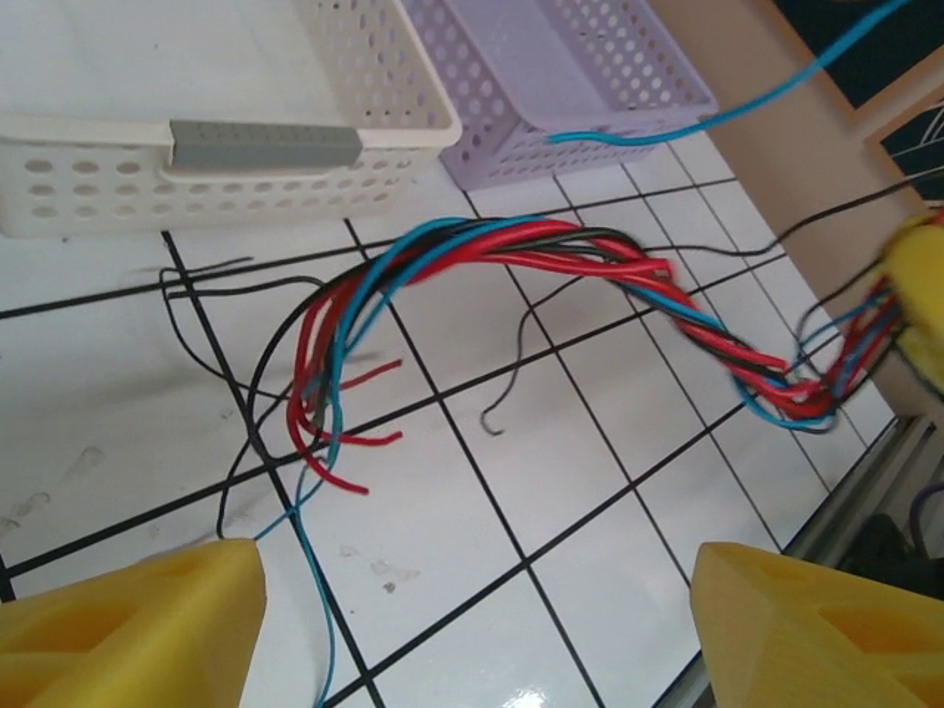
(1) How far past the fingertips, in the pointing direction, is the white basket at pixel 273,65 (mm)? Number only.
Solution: 339
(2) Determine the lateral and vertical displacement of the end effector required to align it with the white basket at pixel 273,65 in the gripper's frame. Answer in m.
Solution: left: 0.127, up: 0.075
